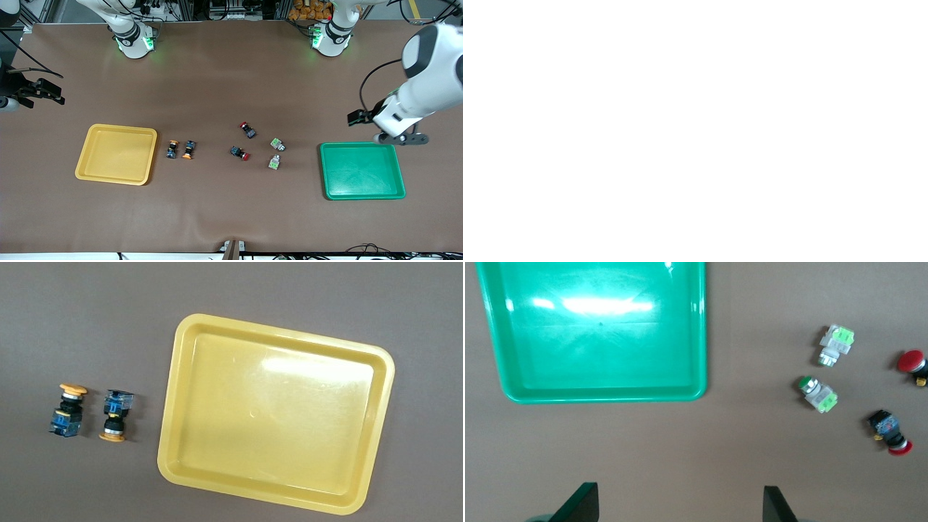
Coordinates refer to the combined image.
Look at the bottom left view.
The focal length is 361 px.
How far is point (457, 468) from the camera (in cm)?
57.1
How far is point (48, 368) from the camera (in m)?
0.58
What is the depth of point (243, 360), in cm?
56.5
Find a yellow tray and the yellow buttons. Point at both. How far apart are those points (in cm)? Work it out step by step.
Yellow tray: pixel (168, 450), depth: about 56.6 cm
Yellow buttons: pixel (68, 410), depth: about 55.8 cm
Gap in the image plane: about 16.8 cm
Depth gap = 56.6 - 55.8 = 0.8 cm
Straight-line distance = sqrt(gap in the image plane^2 + depth gap^2) = sqrt(16.8^2 + 0.8^2) = 16.8 cm
